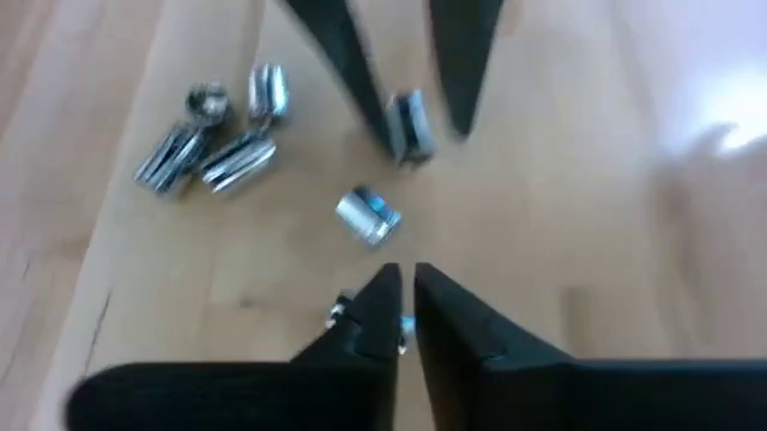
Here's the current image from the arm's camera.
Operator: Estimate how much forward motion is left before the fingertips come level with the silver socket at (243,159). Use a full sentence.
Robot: The forward offset of the silver socket at (243,159) from the gripper's fingertips along the gripper's axis is 4.3 centimeters.
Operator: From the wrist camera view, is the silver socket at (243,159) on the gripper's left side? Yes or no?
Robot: Yes
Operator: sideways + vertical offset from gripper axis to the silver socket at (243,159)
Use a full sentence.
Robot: The sideways and vertical offset from the gripper's axis to the silver socket at (243,159) is 6.0 centimeters left and 2.4 centimeters up.
